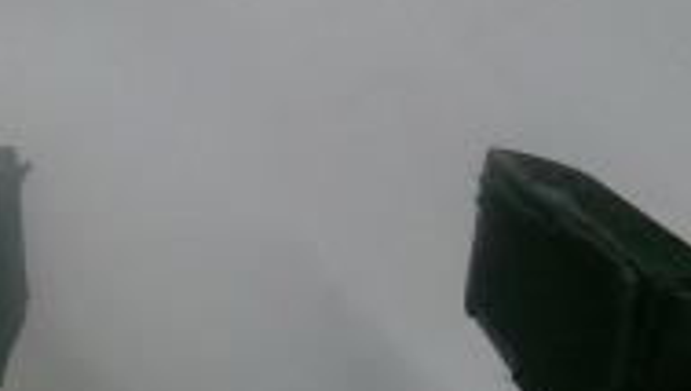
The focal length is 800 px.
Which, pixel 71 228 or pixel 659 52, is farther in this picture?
pixel 659 52

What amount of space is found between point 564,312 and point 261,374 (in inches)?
3.02

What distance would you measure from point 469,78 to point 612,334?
0.558 feet

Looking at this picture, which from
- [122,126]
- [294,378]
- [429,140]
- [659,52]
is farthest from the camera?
[659,52]

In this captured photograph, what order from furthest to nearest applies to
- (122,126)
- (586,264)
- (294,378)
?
(122,126)
(294,378)
(586,264)

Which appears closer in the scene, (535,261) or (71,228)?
(535,261)

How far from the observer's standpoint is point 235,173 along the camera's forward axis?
183mm

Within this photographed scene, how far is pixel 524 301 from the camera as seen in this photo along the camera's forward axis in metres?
0.095

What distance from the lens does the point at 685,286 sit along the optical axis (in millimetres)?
76

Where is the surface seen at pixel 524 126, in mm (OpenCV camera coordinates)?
(48, -20, 237)

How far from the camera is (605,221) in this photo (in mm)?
87

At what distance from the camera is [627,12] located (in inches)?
12.05

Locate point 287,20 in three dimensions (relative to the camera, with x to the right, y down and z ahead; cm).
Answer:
(-1.8, -5.1, 23.2)

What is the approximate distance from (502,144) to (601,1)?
0.108 m

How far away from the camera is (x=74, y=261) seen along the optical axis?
0.151m

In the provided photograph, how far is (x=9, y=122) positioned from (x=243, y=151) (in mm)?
55

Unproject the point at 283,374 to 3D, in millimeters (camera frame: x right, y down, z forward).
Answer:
(-12, 34, 153)

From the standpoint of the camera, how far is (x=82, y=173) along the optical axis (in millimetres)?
166

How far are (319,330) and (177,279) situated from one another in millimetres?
30

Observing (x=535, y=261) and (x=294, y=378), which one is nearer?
(x=535, y=261)

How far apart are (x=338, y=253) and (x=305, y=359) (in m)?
0.030

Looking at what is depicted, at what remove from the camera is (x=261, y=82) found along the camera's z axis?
8.20 inches

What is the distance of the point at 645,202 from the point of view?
0.231 meters
